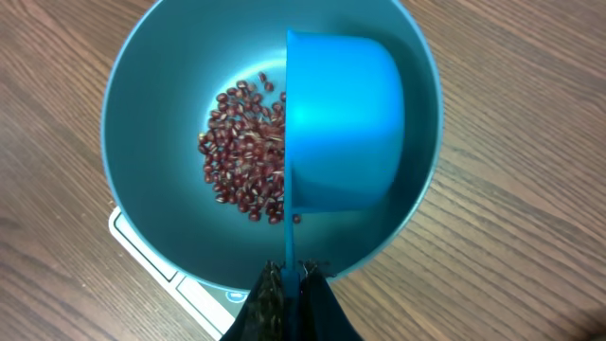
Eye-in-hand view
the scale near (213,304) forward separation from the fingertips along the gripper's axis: 93mm
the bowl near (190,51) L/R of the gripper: Left
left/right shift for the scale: Left: 65mm
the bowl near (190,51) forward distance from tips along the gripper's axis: 131mm
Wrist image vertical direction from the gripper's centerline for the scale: Down
